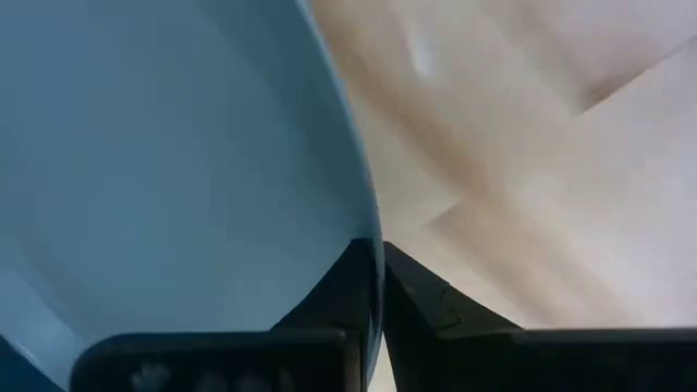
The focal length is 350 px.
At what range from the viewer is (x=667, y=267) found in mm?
109

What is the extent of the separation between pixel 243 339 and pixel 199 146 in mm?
113

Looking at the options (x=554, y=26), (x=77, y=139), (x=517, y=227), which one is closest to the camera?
(x=554, y=26)

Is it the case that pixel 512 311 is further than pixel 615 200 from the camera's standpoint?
Yes

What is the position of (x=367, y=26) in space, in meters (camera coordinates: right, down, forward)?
(0.006, -0.051, 0.106)

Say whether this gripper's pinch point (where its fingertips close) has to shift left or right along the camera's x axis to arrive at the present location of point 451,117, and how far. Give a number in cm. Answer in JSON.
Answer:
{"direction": "right", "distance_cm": 2.2}

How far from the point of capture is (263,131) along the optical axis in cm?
12.4

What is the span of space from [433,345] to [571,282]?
3.40 inches

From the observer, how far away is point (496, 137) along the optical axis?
0.108 metres

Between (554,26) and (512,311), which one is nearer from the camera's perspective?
(554,26)

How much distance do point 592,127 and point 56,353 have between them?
0.259 meters

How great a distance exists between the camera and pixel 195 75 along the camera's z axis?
0.123 meters

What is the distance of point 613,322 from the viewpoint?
0.122 metres

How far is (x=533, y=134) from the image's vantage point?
105 millimetres

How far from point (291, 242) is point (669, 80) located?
0.122m

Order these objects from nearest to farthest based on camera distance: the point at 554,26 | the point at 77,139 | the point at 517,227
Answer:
the point at 554,26 < the point at 517,227 < the point at 77,139

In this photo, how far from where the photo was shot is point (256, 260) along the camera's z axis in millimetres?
142

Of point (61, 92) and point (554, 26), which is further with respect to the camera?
point (61, 92)

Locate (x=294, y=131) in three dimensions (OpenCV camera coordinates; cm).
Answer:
(-1.7, -2.2, 12.0)

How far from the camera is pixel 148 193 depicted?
0.485 ft

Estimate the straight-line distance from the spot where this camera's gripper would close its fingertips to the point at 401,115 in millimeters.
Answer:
45

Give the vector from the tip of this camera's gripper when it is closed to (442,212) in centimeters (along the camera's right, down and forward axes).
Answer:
(2.3, -1.3, 1.5)

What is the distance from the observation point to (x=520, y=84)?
0.100 m

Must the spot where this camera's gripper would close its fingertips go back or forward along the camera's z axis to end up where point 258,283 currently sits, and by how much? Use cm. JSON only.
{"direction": "forward", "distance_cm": 3.5}

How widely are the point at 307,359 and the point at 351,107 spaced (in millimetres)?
95

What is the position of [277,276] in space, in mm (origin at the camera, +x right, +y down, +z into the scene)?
(-27, 31, 140)

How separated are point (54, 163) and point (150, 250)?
0.056 m
